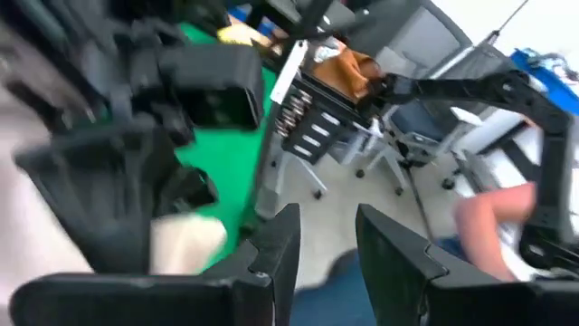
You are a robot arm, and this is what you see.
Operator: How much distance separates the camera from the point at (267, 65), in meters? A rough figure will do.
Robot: 0.68 meters.
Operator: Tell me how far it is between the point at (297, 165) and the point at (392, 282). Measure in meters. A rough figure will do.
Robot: 1.79 meters.
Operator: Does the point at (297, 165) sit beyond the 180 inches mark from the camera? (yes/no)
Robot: No.
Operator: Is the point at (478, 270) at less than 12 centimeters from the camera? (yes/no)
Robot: Yes.
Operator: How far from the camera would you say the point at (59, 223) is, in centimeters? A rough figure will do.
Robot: 12 centimeters.
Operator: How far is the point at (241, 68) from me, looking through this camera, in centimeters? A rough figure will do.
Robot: 16 centimeters.
